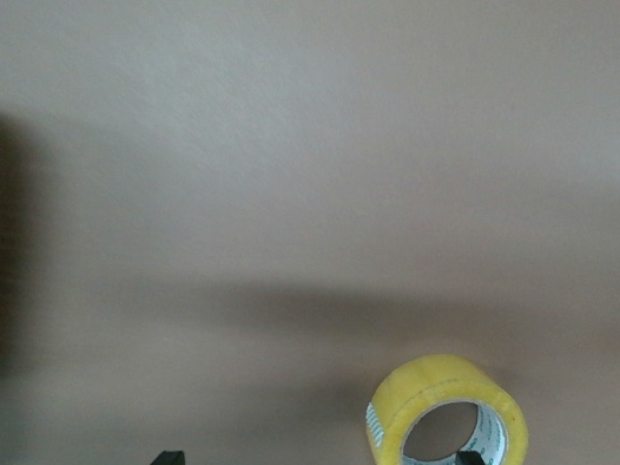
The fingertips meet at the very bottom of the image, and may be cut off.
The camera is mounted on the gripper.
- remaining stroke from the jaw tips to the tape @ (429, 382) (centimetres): 15
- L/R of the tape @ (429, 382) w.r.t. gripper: right
